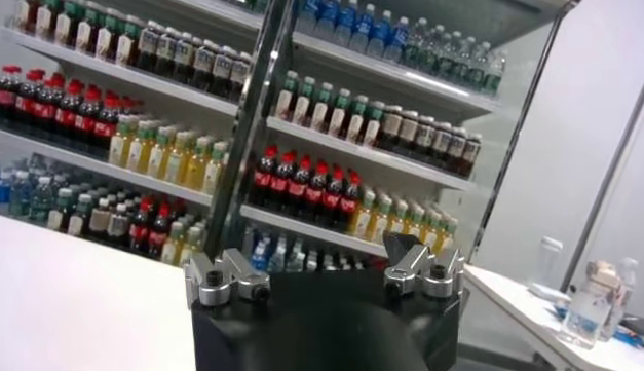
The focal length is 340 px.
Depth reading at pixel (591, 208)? 2.02 meters.
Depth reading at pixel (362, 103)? 1.35 meters.
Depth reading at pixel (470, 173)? 1.41 meters.
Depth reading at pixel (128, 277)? 0.46 meters.
